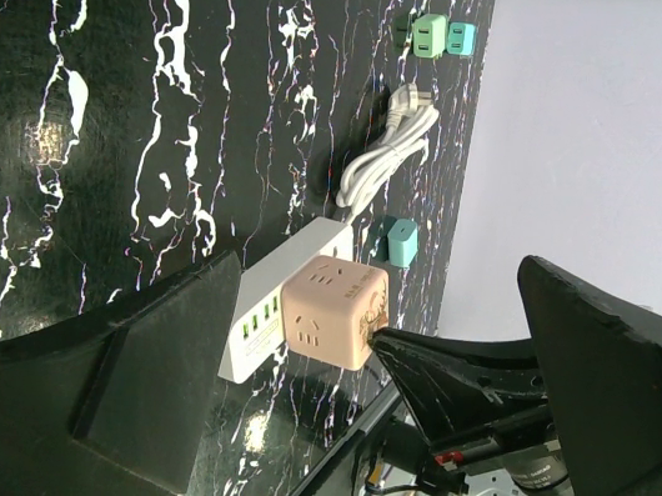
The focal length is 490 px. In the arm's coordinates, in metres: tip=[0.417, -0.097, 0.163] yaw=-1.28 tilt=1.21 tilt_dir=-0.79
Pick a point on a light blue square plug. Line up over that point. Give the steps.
Light blue square plug: pixel (401, 236)
Spot straight below the gripper: (51, 186)
Gap right in the image ≈ 0.369 m
Gap up in the image ≈ -0.196 m
Image right, in the arm's axes = (cos(yaw), sin(yaw)) = (cos(-1.28), sin(-1.28)) = (0.287, -0.958)
Image up, in the arm's axes = (-sin(yaw), cos(yaw)) = (0.958, 0.287)
Move = gap right * image right + gap up * image up = 0.369 * (0.287, -0.958) + (-0.196) * (0.958, 0.287) = (-0.082, -0.410) m
New position = tip + move = (0.417, -0.097) + (-0.082, -0.410) = (0.335, -0.507) m
Distance to move = sqrt((-0.082)^2 + (-0.410)^2) = 0.418 m
Lined up to begin with (within 0.02 m)? 0.418 >= 0.02, so no
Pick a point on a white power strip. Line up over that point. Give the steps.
White power strip: pixel (256, 326)
Spot straight below the gripper: (51, 186)
Gap right in the image ≈ 0.085 m
Gap up in the image ≈ -0.124 m
Image right, in the arm's axes = (cos(yaw), sin(yaw)) = (cos(-1.28), sin(-1.28)) = (0.287, -0.958)
Image up, in the arm's axes = (-sin(yaw), cos(yaw)) = (0.958, 0.287)
Move = gap right * image right + gap up * image up = 0.085 * (0.287, -0.958) + (-0.124) * (0.958, 0.287) = (-0.094, -0.117) m
New position = tip + move = (0.417, -0.097) + (-0.094, -0.117) = (0.323, -0.214) m
Distance to move = sqrt((-0.094)^2 + (-0.117)^2) = 0.150 m
Lined up to begin with (within 0.02 m)? 0.150 >= 0.02, so no
